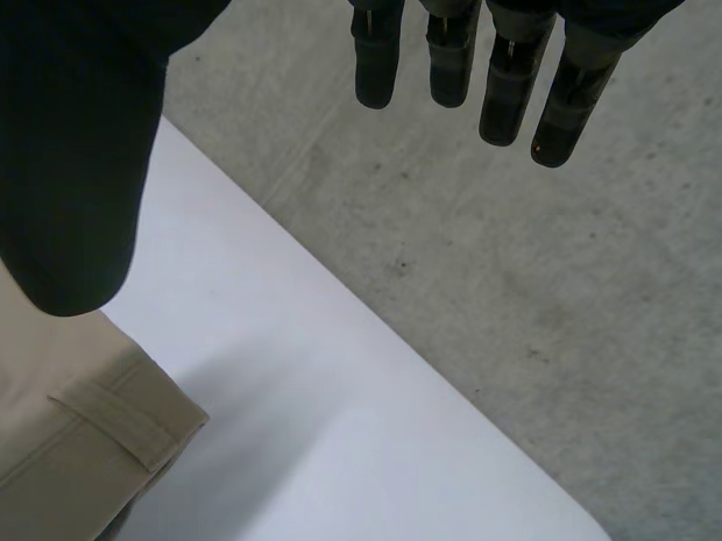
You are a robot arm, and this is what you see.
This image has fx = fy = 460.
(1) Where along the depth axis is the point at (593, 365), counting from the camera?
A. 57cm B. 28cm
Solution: A. 57cm
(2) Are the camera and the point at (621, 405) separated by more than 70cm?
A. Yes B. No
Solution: B. No
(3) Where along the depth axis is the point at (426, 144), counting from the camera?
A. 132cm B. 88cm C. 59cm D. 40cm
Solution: C. 59cm
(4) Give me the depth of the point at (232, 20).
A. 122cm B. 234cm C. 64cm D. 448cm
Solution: C. 64cm
